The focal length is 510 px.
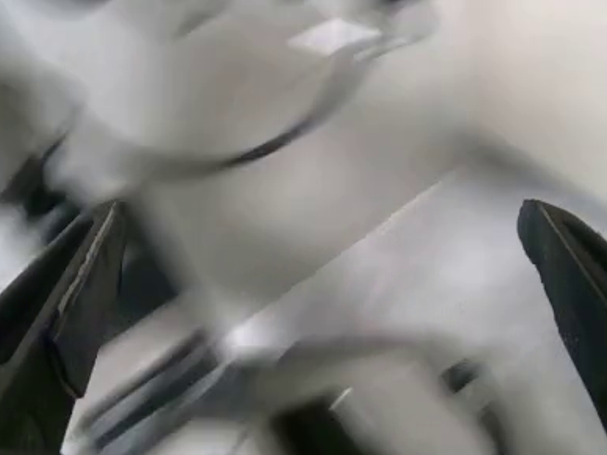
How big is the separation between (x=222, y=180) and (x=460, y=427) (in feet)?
1.603

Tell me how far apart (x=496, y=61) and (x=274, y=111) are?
1.117ft

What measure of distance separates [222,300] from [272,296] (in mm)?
106

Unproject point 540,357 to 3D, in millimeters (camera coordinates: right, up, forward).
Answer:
(355, -195, 779)

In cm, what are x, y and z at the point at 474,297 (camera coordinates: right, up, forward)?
(28.8, -11.9, 87.3)

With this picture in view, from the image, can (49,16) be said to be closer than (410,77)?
Yes

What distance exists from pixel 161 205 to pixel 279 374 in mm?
326

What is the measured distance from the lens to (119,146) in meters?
0.711

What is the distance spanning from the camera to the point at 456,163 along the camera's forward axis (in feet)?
3.355

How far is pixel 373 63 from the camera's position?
807 millimetres

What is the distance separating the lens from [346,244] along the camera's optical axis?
102.6 cm

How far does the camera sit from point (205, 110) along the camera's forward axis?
73.0 centimetres

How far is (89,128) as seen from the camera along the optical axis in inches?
26.69

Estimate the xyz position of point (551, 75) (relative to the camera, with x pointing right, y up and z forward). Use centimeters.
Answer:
(32.9, 20.2, 68.8)

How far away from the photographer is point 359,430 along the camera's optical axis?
1.828 feet

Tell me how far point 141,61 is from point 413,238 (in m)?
0.587

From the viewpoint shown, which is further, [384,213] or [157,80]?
[384,213]

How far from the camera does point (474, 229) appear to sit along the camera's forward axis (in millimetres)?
946

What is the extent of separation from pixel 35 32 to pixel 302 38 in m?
0.346

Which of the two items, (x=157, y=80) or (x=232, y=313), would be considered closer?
(x=157, y=80)

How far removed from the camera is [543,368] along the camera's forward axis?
0.768 metres
